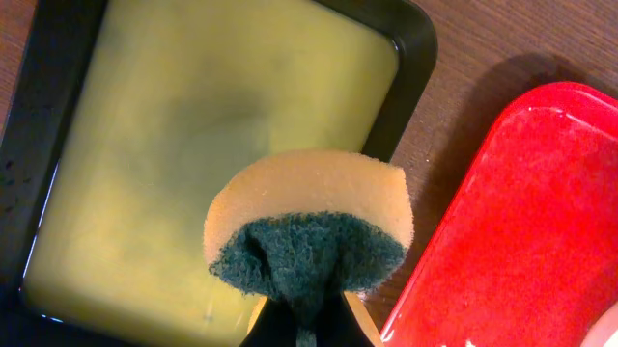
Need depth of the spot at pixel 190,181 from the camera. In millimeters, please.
203 millimeters, roughly.
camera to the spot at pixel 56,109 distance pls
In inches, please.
6.9 inches, roughly.
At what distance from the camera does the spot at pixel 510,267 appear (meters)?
It's about 0.230 meters away.
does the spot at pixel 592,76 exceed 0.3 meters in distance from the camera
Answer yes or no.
no
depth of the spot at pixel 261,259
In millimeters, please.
Around 76 millimeters.
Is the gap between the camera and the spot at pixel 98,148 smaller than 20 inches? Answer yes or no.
yes
